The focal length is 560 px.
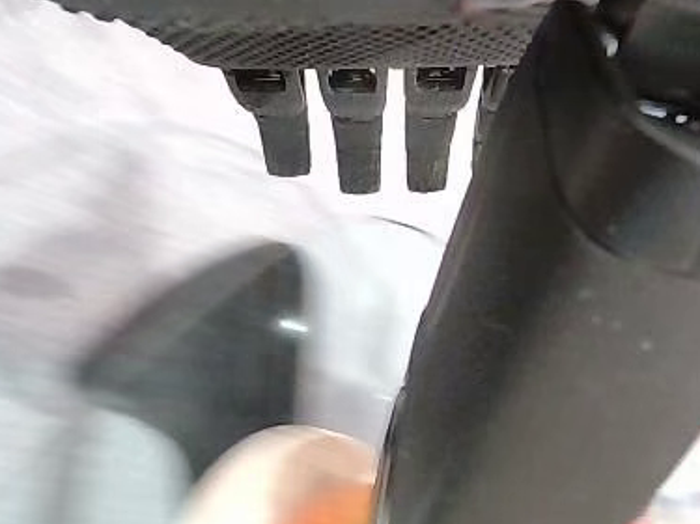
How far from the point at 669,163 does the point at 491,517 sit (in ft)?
0.196

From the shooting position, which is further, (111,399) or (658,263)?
(111,399)

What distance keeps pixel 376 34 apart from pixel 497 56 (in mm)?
20

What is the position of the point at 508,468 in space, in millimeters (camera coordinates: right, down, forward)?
(22, 28, 77)

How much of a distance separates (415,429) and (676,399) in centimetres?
3.8

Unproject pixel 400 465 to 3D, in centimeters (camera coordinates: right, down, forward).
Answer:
(0.8, 3.3, 9.3)

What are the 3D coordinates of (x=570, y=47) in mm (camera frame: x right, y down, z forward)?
(22, -21, 53)

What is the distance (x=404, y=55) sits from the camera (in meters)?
0.090

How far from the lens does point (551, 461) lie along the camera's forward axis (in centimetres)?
7.3

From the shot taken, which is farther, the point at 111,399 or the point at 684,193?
the point at 111,399

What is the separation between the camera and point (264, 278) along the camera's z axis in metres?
0.412

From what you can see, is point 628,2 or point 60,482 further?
point 60,482

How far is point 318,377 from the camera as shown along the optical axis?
42.6 cm

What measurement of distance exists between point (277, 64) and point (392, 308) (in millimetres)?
421

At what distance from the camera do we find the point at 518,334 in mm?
64

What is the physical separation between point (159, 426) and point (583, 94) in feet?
1.078

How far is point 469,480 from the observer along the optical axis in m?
0.080

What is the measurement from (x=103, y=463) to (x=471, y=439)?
0.284m

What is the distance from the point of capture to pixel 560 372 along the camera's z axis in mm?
64

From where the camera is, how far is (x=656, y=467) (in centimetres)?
7.2

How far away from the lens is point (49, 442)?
295 mm
